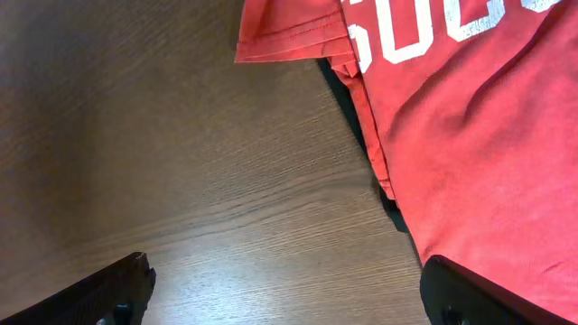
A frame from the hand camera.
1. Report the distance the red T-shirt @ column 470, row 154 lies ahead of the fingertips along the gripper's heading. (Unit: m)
0.089m.
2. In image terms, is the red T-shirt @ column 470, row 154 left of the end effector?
No.
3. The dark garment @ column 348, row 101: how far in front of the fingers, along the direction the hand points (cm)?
14.2cm.
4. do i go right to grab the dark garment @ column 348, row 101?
Yes.
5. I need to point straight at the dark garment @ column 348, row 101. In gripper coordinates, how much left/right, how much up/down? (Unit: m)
0.044m right / 0.022m up.
